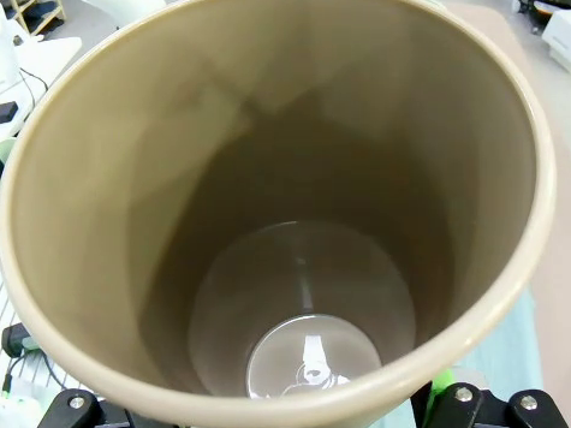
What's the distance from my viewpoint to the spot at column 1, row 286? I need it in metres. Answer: 0.69m.
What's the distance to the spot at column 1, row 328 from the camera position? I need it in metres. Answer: 0.64m.
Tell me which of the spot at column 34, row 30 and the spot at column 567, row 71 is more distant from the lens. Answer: The spot at column 34, row 30.
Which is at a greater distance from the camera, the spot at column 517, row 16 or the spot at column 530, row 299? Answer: The spot at column 517, row 16.
